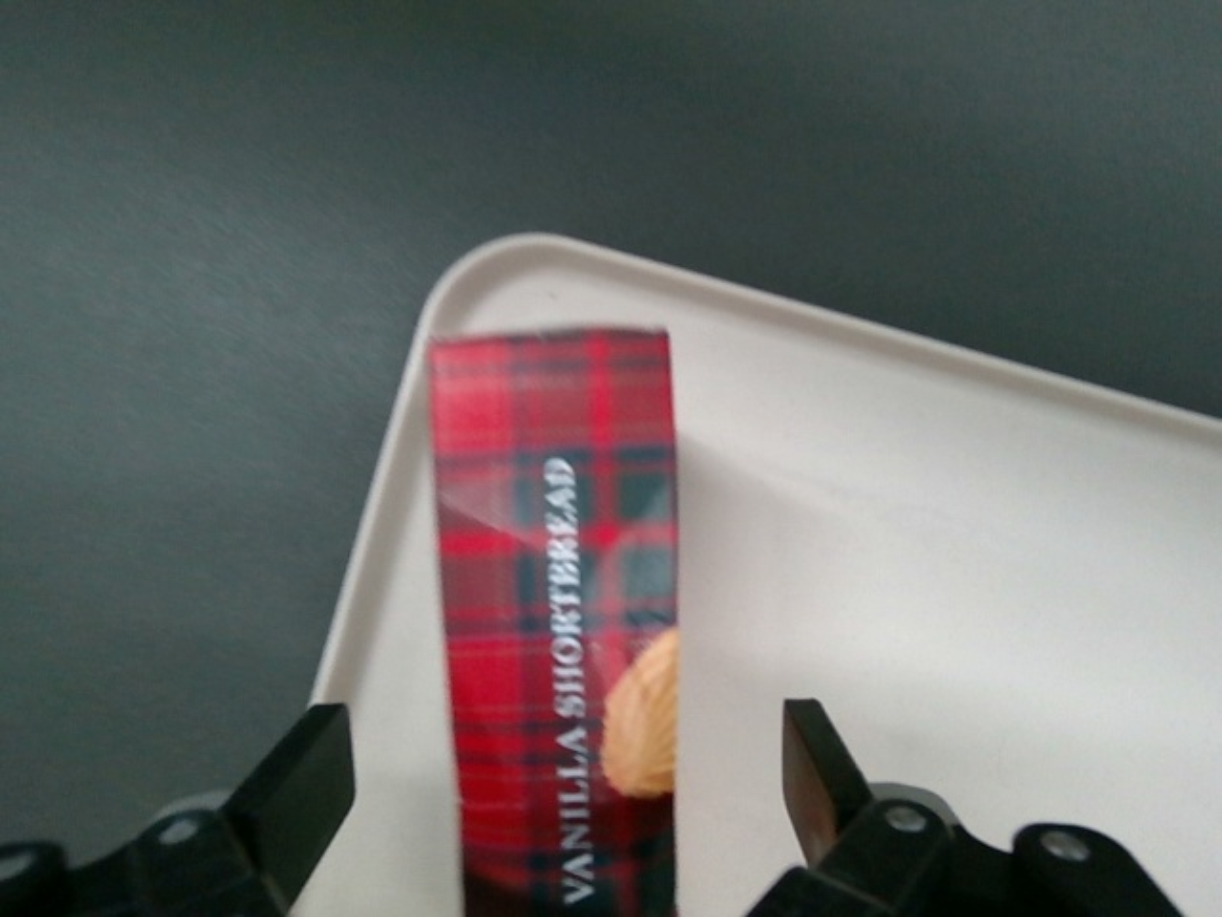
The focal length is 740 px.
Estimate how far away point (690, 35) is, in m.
0.234
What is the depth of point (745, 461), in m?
0.225
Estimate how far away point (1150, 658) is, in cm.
22.6
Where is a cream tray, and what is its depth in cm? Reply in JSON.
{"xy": [957, 572], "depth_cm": 22.5}
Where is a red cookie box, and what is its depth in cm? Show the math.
Position in the image: (554, 631)
Endpoints: (444, 633), (677, 618)
Apparent size = sqrt((677 - 444)**2 + (633 - 618)**2) = 233 px
Real size ~ 3.7 cm
Distance from the camera = focal length * real size / apparent size = 740 * 3.7 / 233 = 11.8 cm
